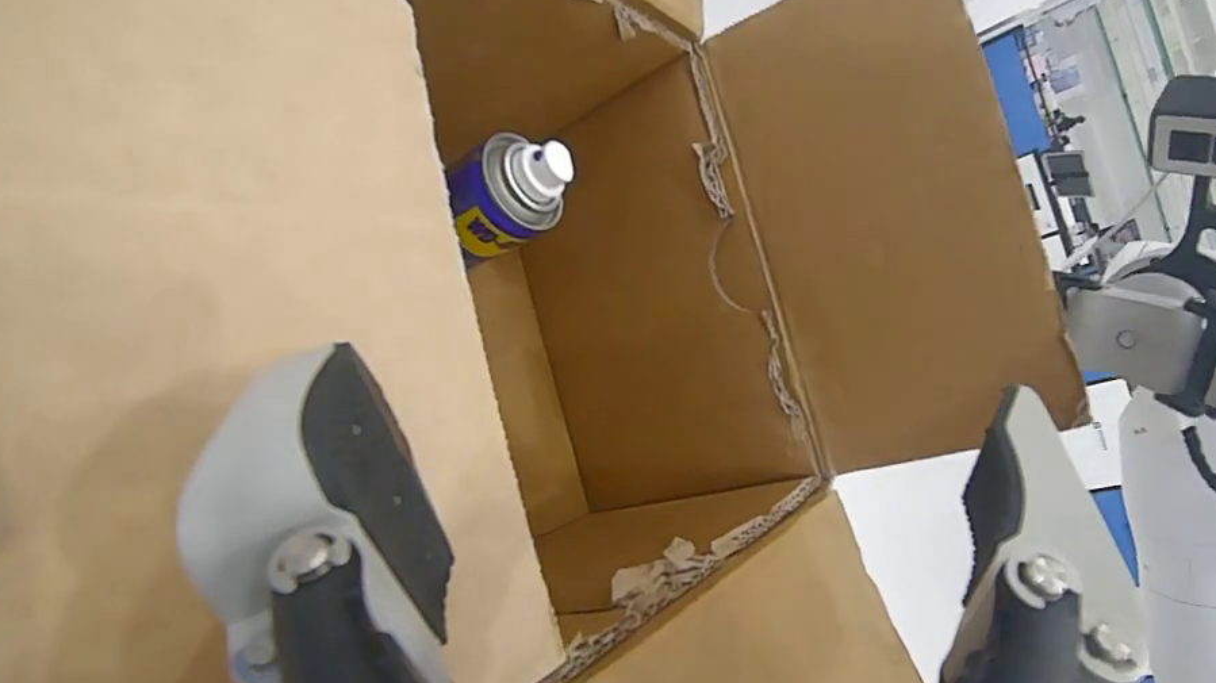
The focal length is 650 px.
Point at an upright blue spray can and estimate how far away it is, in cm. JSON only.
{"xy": [506, 196], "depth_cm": 26.8}
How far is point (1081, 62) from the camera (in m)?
5.639
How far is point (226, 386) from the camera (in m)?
0.115
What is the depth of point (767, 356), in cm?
32.2
